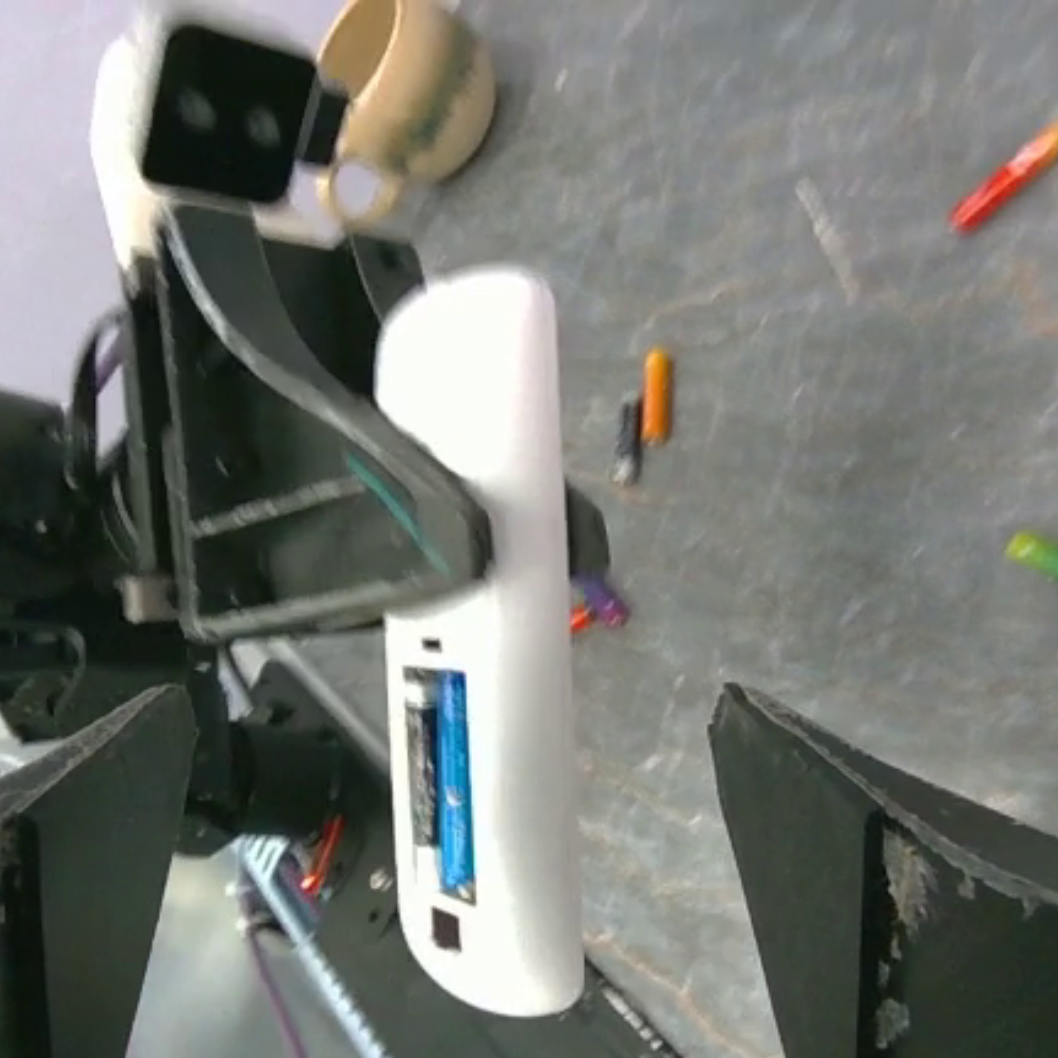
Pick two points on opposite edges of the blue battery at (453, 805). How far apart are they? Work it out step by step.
Physical size ≈ 4.2 cm
Opposite edges: (449, 673), (457, 894)
Size in the image = √((457 - 449)² + (894 - 673)²) = 221 px
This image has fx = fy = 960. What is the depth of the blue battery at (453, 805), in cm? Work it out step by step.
Distance from the camera = focal length · physical size / size in the image = 960 · 4.2 / 221 = 18.2 cm
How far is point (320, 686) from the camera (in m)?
0.59
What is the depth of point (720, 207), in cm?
44.2
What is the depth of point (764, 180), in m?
0.43
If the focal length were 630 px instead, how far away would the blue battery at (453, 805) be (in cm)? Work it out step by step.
Distance from the camera = focal length · physical size / size in the image = 630 · 4.2 / 221 = 12.0 cm
